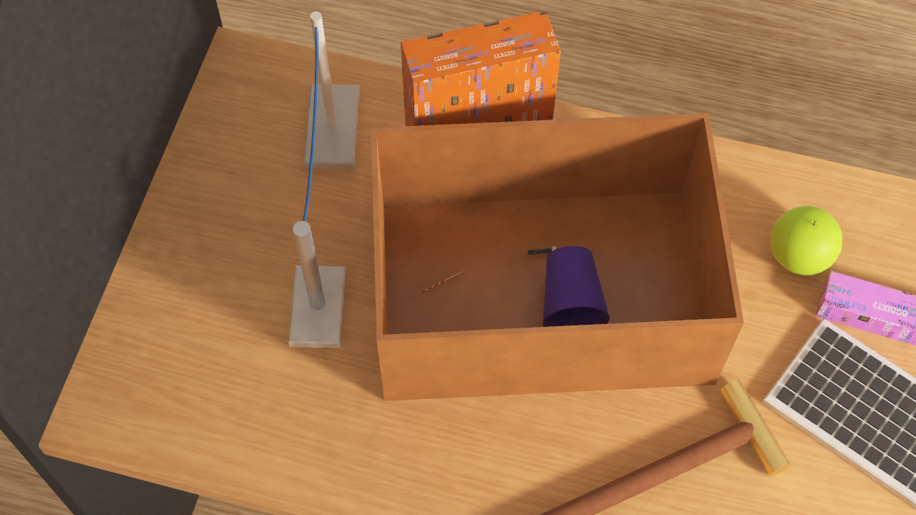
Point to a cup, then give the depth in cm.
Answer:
(573,289), 151.5 cm

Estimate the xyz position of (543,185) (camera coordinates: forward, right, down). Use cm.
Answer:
(162.4, 10.3, -8.7)

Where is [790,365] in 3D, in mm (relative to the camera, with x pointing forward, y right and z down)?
(1540, 380, 124)

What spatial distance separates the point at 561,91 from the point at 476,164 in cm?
105.9

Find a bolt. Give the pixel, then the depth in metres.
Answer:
[542, 250], 1.613 metres

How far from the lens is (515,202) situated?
165.1cm

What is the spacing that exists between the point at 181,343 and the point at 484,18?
4.275 feet

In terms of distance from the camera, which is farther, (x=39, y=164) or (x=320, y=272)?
(x=320, y=272)

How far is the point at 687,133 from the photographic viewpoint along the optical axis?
153.7 cm

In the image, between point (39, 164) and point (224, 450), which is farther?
point (224, 450)

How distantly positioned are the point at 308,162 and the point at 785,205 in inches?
23.20

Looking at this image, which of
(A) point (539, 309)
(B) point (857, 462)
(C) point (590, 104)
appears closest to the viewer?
(B) point (857, 462)

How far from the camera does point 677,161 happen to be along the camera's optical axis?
1590mm

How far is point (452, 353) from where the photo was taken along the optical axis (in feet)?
4.671

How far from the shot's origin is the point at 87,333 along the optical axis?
157.2cm

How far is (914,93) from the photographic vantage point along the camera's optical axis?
102.12 inches

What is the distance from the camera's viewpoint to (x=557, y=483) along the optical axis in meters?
1.490

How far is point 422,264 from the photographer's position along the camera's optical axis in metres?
1.612

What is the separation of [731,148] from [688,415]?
1.203 feet
